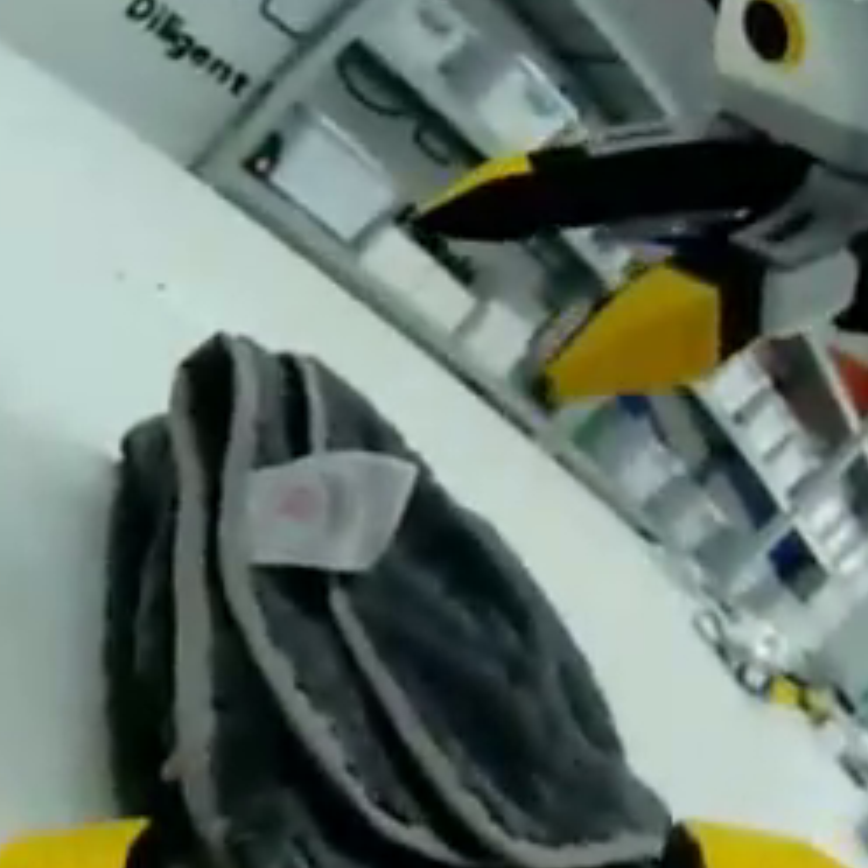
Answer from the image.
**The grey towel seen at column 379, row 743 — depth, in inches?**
5.9 in

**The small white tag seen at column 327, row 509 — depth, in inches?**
7.0 in

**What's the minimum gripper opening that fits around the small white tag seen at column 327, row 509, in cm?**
2.8 cm

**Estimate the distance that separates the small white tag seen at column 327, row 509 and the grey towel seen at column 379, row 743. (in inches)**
2.3 in

